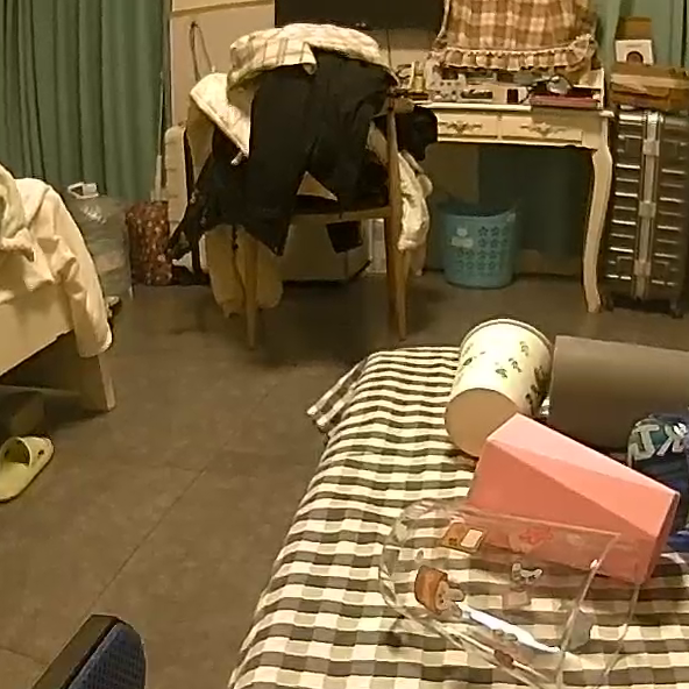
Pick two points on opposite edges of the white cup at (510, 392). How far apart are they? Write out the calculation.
Actual size ≈ 5.6 cm
Opposite edges: (455, 378), (541, 400)
Size in the image = √((541 - 455)² + (400 - 378)²) = 89 px
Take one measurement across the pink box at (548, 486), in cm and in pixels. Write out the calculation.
Actual size ≈ 9.8 cm
Opposite edges: (482, 453), (663, 543)
Size in the image = √((663 - 482)² + (543 - 453)²) = 202 px
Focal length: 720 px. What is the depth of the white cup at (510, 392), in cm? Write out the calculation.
Depth = focal length · actual size / size in the image = 720 · 5.6 / 89 = 45.3 cm
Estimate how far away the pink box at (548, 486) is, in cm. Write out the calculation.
Depth = focal length · actual size / size in the image = 720 · 9.8 / 202 = 34.9 cm
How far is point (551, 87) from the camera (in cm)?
221.7
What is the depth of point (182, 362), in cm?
197.8
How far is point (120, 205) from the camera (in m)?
2.60
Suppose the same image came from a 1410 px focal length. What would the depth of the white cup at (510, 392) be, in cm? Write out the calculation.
Depth = focal length · actual size / size in the image = 1410 · 5.6 / 89 = 88.7 cm
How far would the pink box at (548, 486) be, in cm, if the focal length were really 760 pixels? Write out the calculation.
Depth = focal length · actual size / size in the image = 760 · 9.8 / 202 = 36.9 cm
